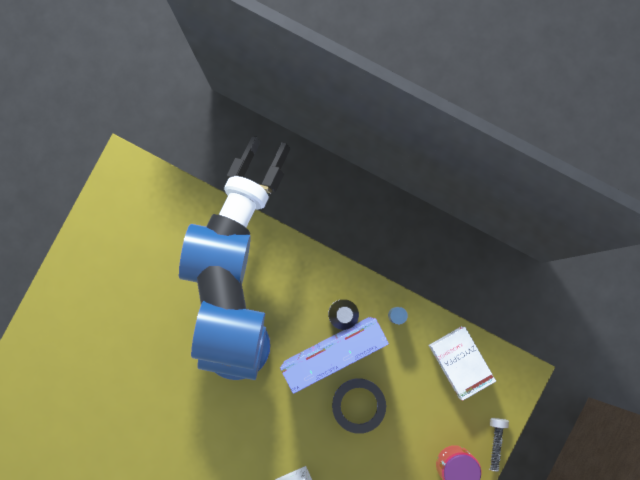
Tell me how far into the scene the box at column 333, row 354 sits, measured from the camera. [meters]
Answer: 2.08 metres
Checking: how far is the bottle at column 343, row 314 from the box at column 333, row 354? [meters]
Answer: 0.09 metres
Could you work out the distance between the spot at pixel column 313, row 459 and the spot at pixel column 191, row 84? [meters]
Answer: 1.33 metres
